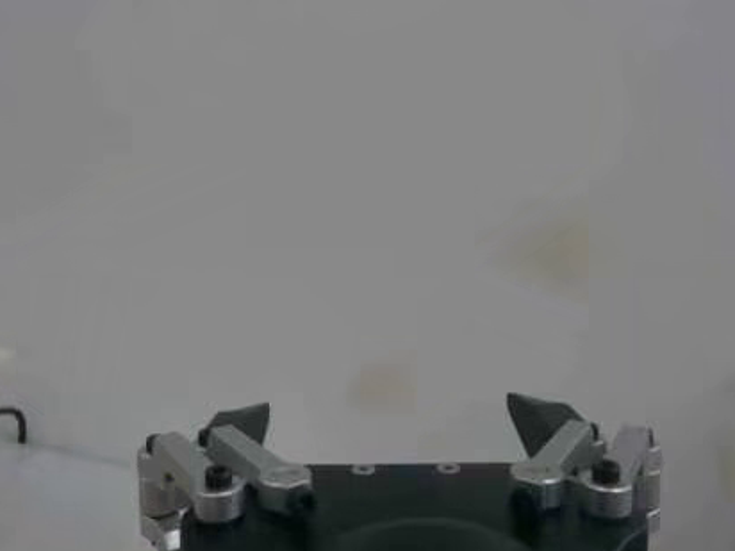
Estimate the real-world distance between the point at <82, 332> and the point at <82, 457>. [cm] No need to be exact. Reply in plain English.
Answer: The distance separating the point at <82, 332> and the point at <82, 457> is roughly 13 cm.
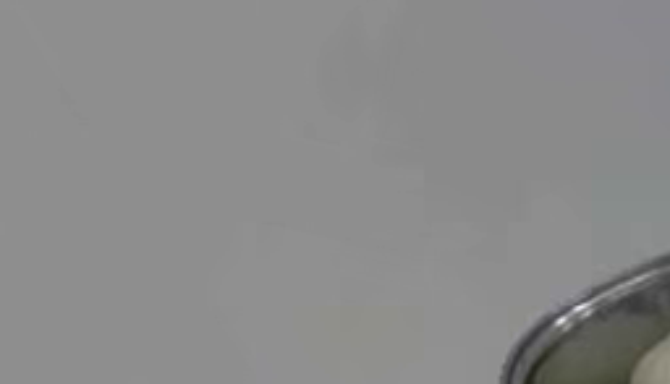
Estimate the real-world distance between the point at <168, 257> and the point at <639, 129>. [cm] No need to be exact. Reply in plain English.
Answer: The distance separating the point at <168, 257> and the point at <639, 129> is roughly 36 cm.
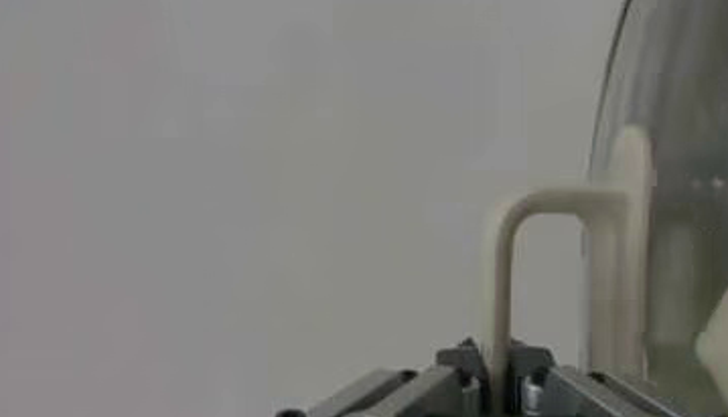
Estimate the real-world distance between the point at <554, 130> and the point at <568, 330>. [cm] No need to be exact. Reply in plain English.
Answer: The distance separating the point at <554, 130> and the point at <568, 330> is roughly 15 cm.
